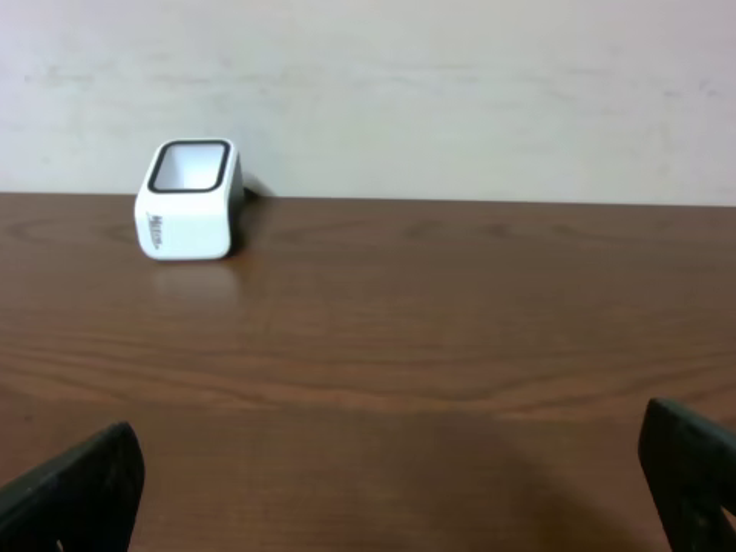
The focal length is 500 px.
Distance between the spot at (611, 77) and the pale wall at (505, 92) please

Roughly 0.110 m in a straight line.

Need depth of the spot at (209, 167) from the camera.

0.493 m or so.

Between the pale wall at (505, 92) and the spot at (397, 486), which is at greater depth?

My answer is the pale wall at (505, 92).

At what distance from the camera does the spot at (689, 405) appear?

0.316 m, roughly.

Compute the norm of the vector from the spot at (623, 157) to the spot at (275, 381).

Around 0.468 m, point to point.

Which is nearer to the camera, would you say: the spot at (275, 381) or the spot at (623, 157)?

The spot at (275, 381) is nearer.

